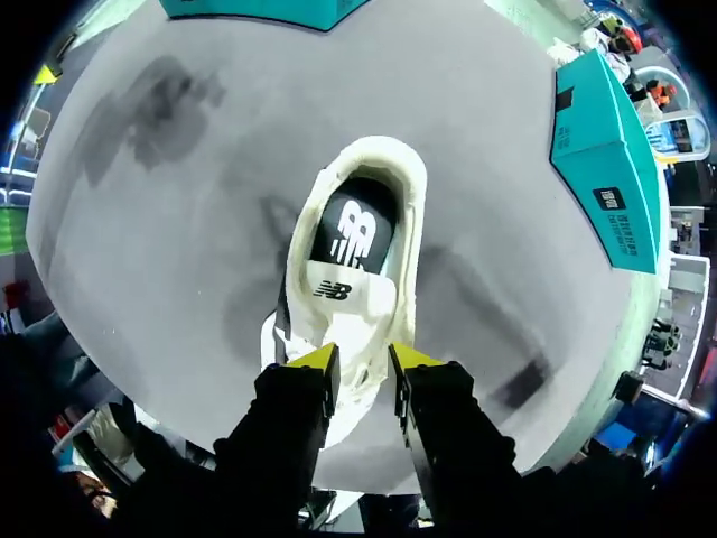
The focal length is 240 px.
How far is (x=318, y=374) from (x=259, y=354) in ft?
0.585

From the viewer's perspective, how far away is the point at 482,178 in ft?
0.793

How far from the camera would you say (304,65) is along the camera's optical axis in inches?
7.77

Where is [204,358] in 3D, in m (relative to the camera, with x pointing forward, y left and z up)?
(0.207, 0.180, -0.113)

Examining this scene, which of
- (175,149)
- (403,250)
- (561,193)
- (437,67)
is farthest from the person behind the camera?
(561,193)

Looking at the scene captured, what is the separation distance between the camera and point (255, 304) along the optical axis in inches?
8.41

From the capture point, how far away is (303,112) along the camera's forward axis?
20.4cm

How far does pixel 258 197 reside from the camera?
206 mm

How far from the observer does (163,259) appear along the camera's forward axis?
191mm

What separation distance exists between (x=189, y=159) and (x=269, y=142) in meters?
0.094

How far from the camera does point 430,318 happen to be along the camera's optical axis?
9.64 inches

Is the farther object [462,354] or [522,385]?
[522,385]

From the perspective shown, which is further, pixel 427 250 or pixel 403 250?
pixel 427 250

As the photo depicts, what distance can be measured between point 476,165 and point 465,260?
112 mm

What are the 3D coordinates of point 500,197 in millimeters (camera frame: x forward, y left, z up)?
(248, -165, 73)

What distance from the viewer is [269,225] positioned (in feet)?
0.690

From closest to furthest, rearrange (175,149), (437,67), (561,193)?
1. (175,149)
2. (437,67)
3. (561,193)

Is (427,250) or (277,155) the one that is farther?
(427,250)

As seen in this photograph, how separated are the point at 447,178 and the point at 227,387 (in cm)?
34.2

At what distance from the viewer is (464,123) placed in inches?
9.16

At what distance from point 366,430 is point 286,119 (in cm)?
37.3

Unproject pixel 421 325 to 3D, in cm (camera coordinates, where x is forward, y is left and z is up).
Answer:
(24.4, -6.3, -7.2)

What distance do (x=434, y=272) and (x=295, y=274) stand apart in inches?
6.14
